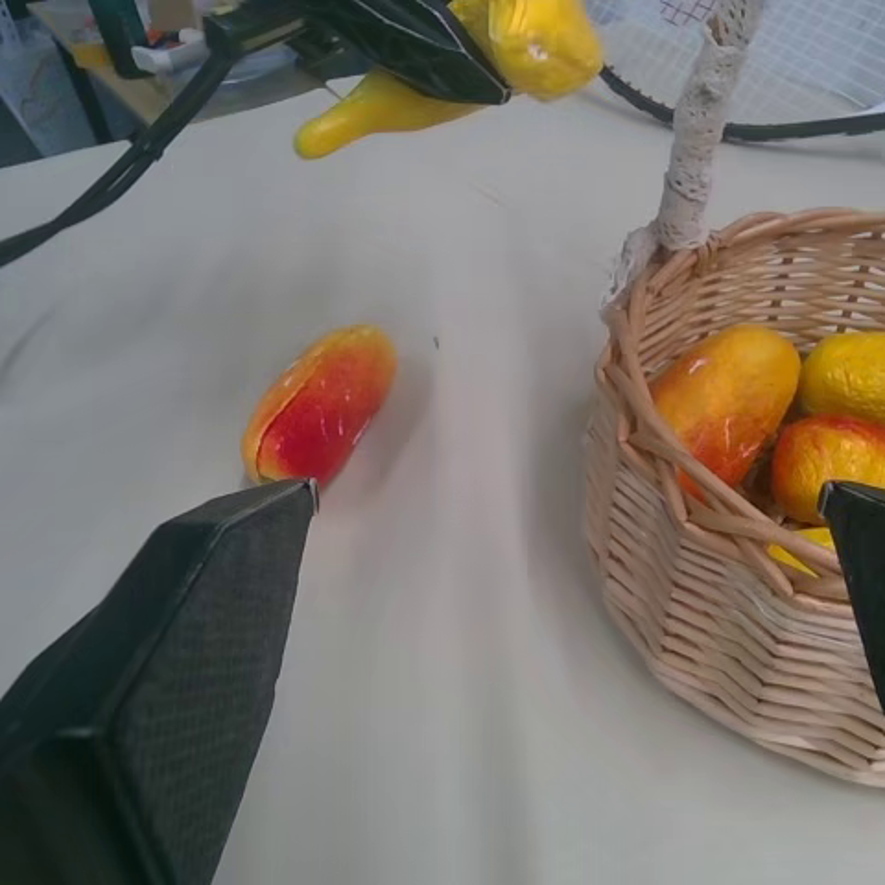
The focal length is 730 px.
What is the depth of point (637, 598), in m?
0.249
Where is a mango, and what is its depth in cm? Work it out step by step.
Position in the image: (303, 432)
Edge pixels: (277, 380), (361, 433)
Span in pixels = √((361 - 277)² + (433 - 380)²) = 99 px
Actual span ≈ 4.2 cm
Depth = focal length × actual span / span in pixels = 730 × 4.2 / 99 = 31.0 cm
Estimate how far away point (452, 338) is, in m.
0.404
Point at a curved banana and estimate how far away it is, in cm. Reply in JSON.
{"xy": [541, 45], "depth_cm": 20.8}
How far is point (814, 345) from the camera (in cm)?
33.2
